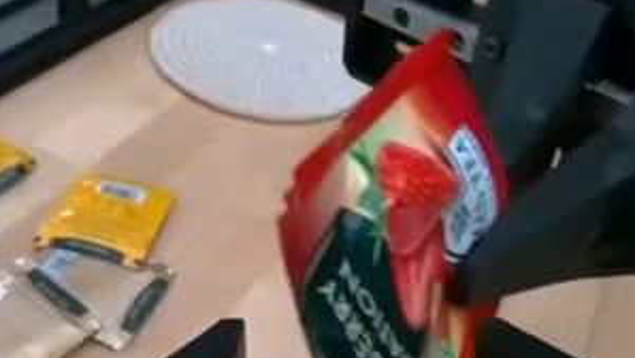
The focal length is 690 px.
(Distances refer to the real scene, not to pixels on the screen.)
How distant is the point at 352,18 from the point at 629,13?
3.18 inches

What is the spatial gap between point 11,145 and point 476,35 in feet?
1.115

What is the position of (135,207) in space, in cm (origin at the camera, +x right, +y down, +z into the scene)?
(-11.2, 1.8, 41.8)

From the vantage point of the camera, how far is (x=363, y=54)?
0.235m

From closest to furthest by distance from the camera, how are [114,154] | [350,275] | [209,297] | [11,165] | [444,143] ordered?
[350,275]
[444,143]
[209,297]
[11,165]
[114,154]

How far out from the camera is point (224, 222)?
0.435 meters

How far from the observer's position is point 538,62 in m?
0.173

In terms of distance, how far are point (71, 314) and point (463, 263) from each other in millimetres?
273

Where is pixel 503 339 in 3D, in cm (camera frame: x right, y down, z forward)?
(2.6, 2.2, 9.6)

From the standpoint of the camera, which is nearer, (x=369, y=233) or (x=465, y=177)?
(x=369, y=233)

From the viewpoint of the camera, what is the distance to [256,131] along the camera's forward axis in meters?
0.520

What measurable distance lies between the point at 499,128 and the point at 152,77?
426mm

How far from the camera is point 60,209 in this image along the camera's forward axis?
1.329 feet

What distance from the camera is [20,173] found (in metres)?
0.428

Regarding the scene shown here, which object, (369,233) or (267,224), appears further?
(267,224)

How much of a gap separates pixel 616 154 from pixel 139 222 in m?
0.311

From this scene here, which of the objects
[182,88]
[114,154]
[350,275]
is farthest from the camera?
[182,88]

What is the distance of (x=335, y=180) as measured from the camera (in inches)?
4.11

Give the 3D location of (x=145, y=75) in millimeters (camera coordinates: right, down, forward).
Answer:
(-137, -81, 549)

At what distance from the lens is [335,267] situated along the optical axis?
0.100m

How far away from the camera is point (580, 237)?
145 mm

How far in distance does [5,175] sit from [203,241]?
13.0cm

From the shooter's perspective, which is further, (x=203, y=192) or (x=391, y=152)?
(x=203, y=192)
